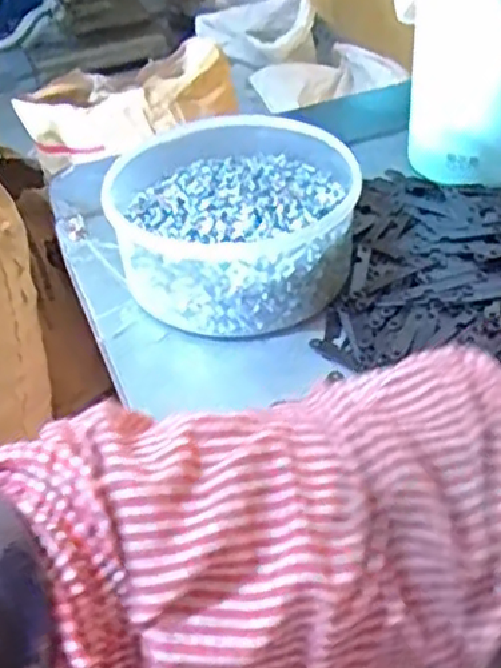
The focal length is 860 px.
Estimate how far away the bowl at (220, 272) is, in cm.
53.9
